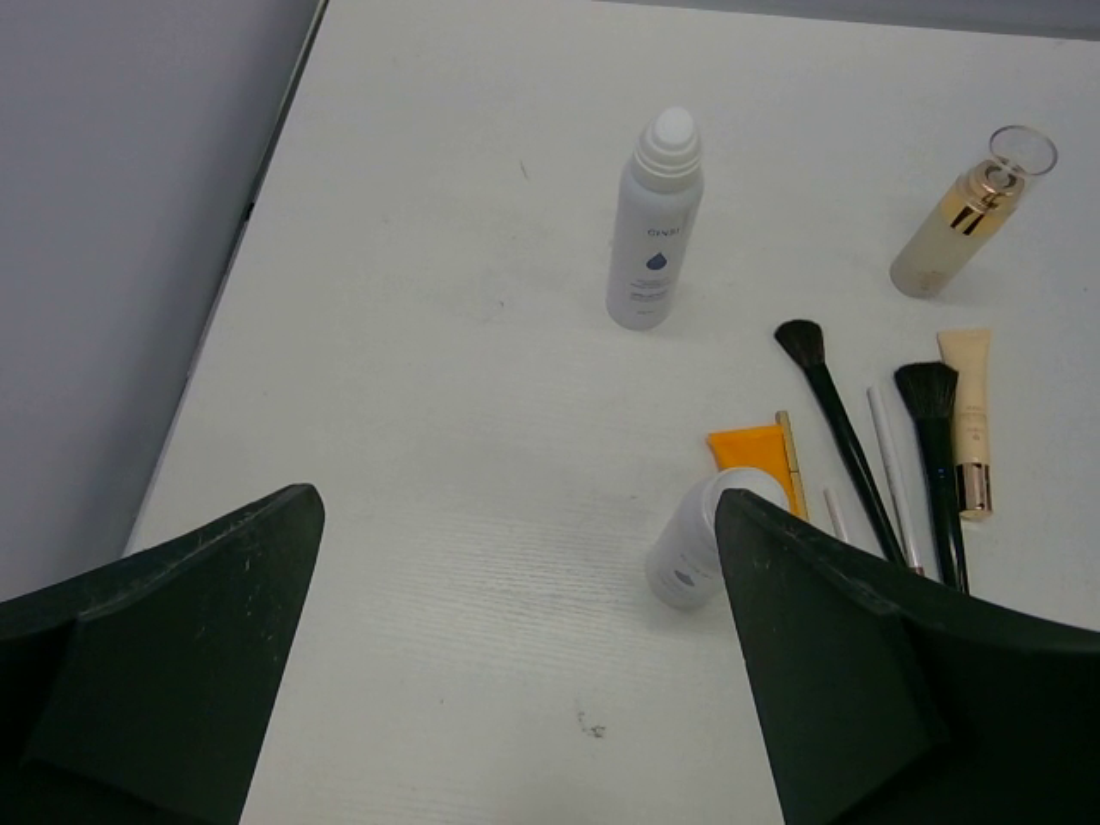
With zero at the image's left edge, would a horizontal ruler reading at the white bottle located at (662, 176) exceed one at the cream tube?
no

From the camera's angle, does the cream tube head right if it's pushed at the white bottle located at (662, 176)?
no

